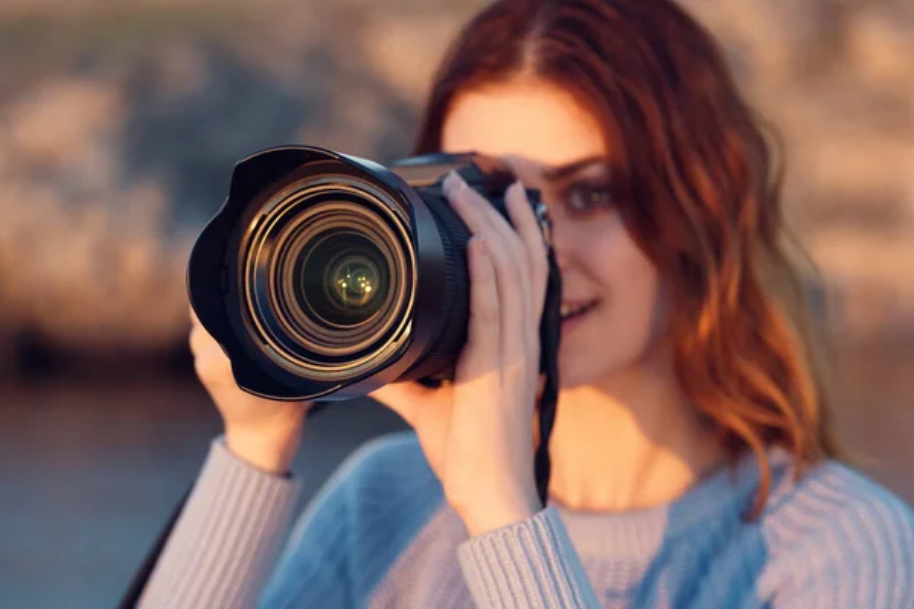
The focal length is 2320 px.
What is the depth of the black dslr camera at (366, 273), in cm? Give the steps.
Endpoints: (186, 273), (469, 273)
Physical size: about 10.7 cm
Size in the image = 469 - 186 = 283 px
Distance from the camera = focal length * physical size / size in the image = 2320 * 10.7 / 283 = 87.7 cm
